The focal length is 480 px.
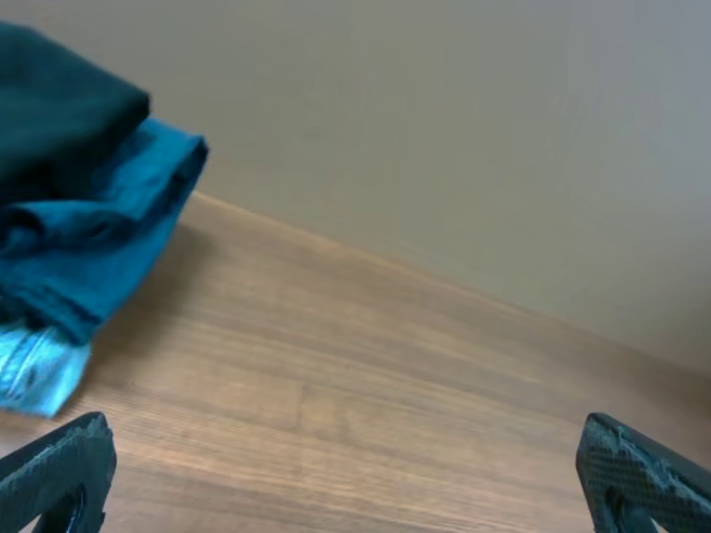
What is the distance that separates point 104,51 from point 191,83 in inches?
3.63

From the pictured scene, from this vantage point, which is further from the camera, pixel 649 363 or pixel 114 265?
pixel 649 363

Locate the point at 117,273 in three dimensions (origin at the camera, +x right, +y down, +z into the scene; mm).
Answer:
(-148, 4, 296)

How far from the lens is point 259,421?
331mm

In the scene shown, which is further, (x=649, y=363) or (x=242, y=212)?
(x=649, y=363)

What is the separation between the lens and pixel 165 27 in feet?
1.601

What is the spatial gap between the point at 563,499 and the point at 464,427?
0.316 ft

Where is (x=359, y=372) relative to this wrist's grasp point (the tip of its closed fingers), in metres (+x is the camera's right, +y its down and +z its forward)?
(0.005, 0.059, 0.329)

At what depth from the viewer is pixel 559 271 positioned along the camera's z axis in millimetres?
673

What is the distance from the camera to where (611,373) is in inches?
25.42

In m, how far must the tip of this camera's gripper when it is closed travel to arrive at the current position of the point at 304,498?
0.231

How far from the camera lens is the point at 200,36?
1.622 ft

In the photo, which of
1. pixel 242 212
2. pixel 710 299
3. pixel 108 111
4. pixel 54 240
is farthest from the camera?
pixel 710 299

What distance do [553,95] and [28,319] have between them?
1.764ft

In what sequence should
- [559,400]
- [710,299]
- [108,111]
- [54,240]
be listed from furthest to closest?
1. [710,299]
2. [559,400]
3. [108,111]
4. [54,240]

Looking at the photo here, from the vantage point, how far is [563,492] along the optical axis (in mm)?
405

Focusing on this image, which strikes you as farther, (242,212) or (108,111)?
(242,212)

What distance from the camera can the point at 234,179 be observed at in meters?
0.579

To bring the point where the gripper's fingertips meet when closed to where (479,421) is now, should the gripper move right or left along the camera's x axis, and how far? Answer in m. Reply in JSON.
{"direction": "right", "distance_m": 0.114}

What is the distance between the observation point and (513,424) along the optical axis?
0.456 m

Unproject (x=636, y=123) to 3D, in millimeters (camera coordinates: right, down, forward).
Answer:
(328, -167, 563)

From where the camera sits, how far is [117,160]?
352mm

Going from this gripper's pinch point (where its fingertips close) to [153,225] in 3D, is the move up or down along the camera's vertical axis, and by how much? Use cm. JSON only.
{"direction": "up", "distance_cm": 6.4}

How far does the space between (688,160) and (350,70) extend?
0.428m

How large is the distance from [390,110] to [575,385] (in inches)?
15.43

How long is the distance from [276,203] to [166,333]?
0.273 metres

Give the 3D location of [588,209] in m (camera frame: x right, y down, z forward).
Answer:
(0.300, -0.073, 0.621)
